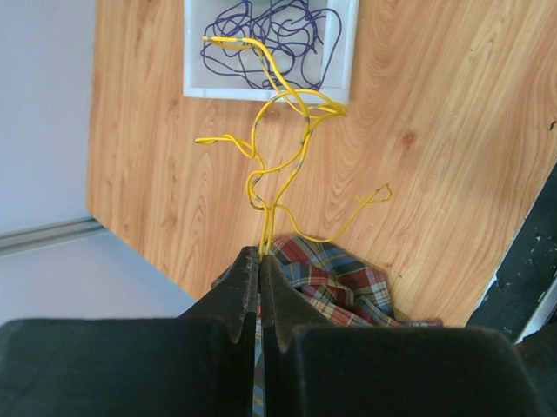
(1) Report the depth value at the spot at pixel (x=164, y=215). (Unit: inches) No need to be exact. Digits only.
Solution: 24
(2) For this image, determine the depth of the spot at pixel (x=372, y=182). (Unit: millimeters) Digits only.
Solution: 394
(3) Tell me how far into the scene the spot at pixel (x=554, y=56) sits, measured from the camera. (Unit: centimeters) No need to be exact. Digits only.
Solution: 29
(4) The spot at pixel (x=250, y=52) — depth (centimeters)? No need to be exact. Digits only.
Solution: 43
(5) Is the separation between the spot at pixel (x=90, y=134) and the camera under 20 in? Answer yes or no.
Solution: No.
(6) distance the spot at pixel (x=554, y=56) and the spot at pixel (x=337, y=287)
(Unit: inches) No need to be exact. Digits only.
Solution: 11
